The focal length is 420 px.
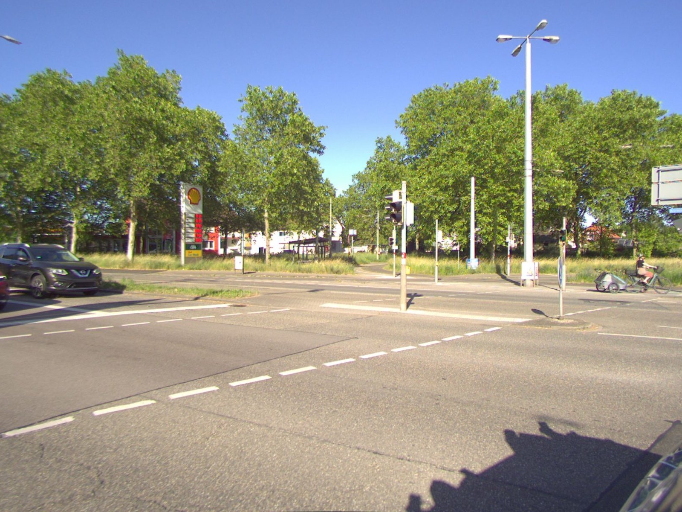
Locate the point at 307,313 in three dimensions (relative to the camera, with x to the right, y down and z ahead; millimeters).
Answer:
(-841, 1370, 10432)

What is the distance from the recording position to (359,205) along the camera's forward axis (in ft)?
249

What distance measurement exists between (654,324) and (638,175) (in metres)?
37.3

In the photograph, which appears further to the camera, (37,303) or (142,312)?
(37,303)

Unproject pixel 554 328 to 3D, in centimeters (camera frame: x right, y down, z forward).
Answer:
(427, 140, 857)

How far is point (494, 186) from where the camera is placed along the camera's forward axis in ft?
114

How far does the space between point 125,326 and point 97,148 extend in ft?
95.1

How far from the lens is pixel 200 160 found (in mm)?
31642

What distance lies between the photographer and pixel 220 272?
3017 cm

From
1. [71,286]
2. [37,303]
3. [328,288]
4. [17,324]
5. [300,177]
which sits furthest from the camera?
[300,177]

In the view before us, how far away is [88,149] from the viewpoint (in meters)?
30.5

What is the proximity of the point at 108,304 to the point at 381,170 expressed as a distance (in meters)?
38.0

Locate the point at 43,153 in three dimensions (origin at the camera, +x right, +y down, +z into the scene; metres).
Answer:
(-22.46, -7.43, 31.43)

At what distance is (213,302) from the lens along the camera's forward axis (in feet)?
40.9

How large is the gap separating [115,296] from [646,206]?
223ft

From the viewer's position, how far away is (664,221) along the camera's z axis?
56.3m

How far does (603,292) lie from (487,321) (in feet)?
38.4

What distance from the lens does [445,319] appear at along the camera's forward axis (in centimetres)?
954

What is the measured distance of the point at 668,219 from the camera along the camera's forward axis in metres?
51.2

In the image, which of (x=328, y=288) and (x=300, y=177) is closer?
(x=328, y=288)

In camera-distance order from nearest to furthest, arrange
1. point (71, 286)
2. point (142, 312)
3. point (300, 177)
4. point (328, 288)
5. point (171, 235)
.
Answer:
point (142, 312) → point (71, 286) → point (328, 288) → point (300, 177) → point (171, 235)

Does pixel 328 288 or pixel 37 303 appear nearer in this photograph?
pixel 37 303

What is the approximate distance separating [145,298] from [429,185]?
33.4 meters
